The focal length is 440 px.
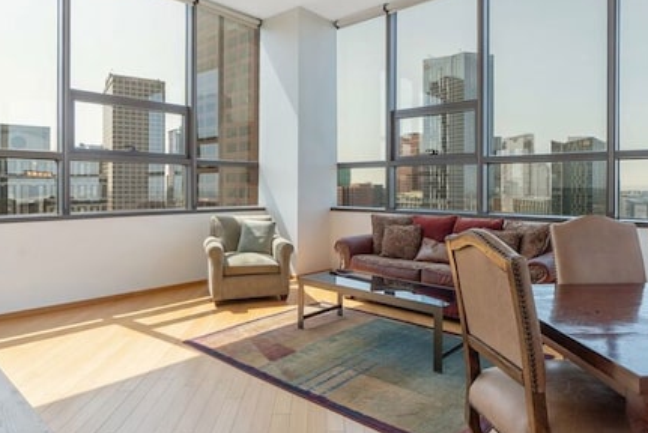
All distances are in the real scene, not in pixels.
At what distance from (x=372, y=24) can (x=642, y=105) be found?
10.6ft

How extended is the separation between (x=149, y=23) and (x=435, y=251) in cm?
388

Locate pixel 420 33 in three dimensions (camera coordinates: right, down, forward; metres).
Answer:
(1.15, -2.17, 5.01)

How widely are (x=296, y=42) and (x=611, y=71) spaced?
339cm

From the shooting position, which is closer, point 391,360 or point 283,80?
point 391,360

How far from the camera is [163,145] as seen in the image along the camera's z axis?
4956 millimetres

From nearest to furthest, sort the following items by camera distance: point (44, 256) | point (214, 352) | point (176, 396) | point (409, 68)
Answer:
point (176, 396) < point (214, 352) < point (44, 256) < point (409, 68)

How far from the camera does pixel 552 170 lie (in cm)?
404

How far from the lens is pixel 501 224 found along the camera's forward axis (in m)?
4.01

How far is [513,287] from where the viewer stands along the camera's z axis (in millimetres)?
1270

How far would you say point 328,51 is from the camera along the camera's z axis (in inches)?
222

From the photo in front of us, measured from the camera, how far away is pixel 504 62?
170 inches

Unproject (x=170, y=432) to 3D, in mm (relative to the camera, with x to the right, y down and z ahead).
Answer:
(-718, 1014, 2236)

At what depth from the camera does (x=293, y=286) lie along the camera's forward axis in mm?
5156

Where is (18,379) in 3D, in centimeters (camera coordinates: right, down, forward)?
(-179, 95, 282)

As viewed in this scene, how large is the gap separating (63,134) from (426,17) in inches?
157

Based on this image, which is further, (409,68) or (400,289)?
(409,68)

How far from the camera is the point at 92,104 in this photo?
4.42 metres

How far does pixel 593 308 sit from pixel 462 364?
1.43 m

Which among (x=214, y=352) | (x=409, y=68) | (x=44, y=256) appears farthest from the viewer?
(x=409, y=68)

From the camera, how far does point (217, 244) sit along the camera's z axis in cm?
434

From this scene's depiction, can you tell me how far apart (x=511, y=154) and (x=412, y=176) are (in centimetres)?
122

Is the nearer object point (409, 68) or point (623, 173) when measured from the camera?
point (623, 173)
